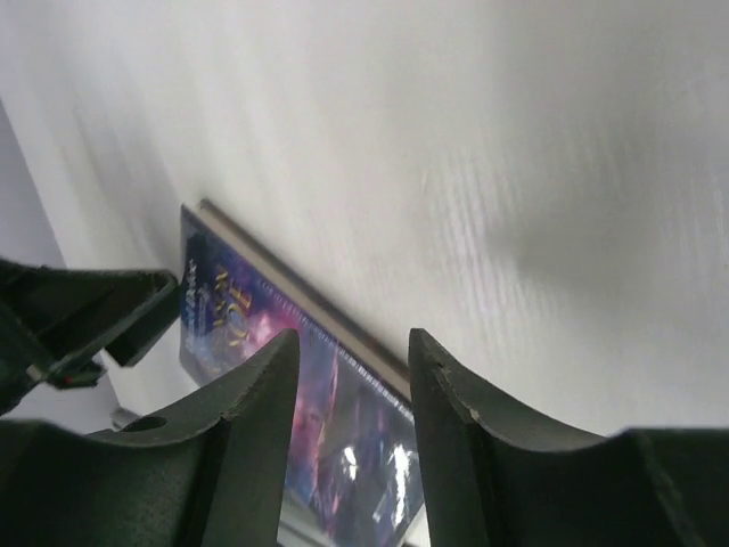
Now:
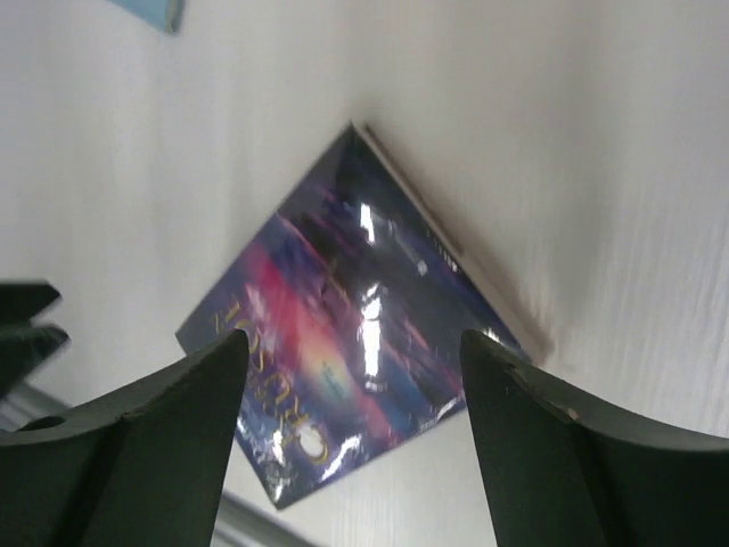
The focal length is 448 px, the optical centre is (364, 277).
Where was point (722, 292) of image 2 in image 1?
out of view
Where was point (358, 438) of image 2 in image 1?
hidden
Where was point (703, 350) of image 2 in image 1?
out of view
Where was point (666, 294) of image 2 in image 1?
out of view
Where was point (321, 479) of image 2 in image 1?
hidden
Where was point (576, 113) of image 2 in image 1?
out of view
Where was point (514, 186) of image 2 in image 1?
out of view
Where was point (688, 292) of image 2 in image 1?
out of view
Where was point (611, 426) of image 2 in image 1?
on the gripper
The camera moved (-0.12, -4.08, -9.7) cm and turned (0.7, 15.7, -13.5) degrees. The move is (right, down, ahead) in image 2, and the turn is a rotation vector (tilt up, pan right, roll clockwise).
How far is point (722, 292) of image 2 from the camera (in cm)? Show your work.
In image 1: out of view, so can't triangulate
Estimated depth ≈ 17.9 cm
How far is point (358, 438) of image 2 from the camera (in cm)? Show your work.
In image 1: hidden, so can't triangulate
Estimated depth ≈ 26.4 cm
